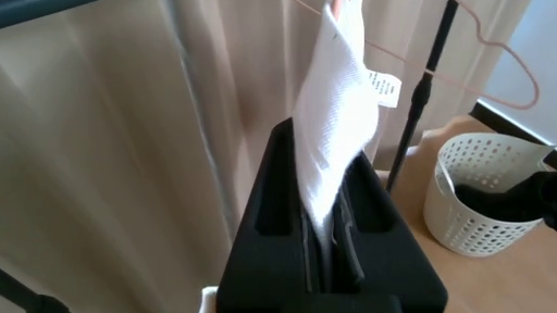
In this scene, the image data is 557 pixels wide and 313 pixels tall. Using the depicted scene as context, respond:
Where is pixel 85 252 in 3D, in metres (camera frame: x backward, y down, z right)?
(-0.734, 0.196, -0.394)

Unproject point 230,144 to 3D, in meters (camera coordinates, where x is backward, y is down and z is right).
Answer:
(-0.721, -0.027, -0.099)

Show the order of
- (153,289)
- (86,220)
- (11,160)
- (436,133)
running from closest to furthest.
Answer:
(11,160)
(86,220)
(153,289)
(436,133)

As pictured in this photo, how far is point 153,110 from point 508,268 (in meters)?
1.33

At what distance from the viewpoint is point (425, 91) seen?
2.311 feet

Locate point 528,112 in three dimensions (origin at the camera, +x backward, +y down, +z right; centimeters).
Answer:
(-154.9, -19.6, 110.7)

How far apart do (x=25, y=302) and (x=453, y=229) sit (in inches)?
47.55

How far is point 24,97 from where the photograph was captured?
1.508 feet

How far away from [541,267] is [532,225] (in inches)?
12.97

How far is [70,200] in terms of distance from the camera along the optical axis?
2.048 ft

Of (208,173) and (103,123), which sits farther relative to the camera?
(208,173)

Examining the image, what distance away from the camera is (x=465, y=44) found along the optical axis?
1.22 meters

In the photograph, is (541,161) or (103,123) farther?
(541,161)

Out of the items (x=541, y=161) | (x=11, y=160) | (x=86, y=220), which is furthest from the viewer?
(x=541, y=161)

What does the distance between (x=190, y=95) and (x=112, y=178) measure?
218 millimetres

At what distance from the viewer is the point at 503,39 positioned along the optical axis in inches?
55.67

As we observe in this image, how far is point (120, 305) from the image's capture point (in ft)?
3.07

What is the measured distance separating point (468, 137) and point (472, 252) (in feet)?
1.38

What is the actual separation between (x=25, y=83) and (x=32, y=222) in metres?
0.27

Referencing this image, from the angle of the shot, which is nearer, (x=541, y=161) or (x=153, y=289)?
(x=153, y=289)

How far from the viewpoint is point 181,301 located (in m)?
1.14

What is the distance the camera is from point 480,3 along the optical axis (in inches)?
43.27

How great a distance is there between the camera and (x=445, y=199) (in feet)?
3.88
